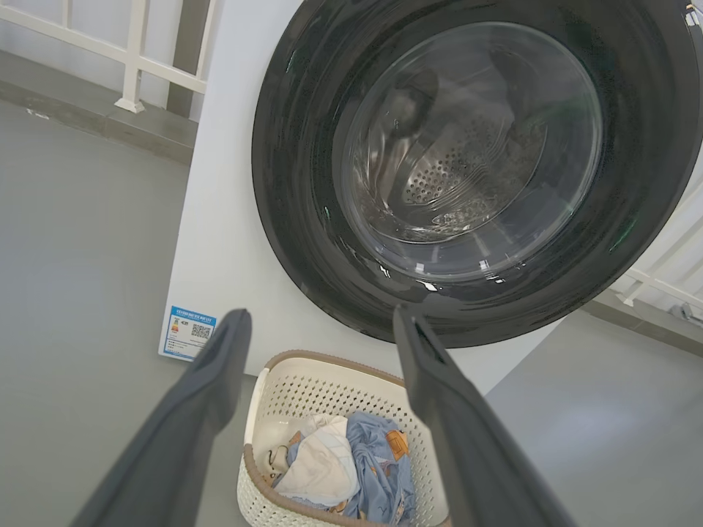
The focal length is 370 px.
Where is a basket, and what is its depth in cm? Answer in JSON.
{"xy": [312, 383], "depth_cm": 56.3}
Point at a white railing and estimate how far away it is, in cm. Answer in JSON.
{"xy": [129, 55], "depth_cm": 100.6}
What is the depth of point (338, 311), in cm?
48.1
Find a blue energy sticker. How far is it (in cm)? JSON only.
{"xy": [191, 326], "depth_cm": 53.0}
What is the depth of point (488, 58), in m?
0.366
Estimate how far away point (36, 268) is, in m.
0.619
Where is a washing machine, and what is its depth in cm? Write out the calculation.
Location: (455, 145)
Endpoints: (192, 164), (675, 204)
Size in the image = sqrt((675 - 192)^2 + (204 - 164)^2) = 485 px
Real size: about 53.3 cm
Distance from the camera = focal length * real size / size in the image = 370 * 53.3 / 485 = 40.7 cm
